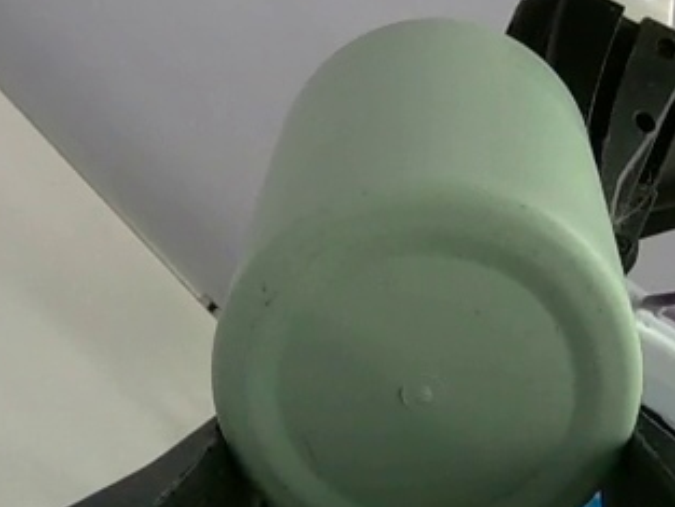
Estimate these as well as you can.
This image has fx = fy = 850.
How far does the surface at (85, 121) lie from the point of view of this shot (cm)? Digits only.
86.5
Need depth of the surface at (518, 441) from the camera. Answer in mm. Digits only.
116
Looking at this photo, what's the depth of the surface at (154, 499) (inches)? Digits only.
3.9
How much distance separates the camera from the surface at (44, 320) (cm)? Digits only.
67.2
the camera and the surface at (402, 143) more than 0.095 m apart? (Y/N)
Y
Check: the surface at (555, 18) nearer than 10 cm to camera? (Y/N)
N
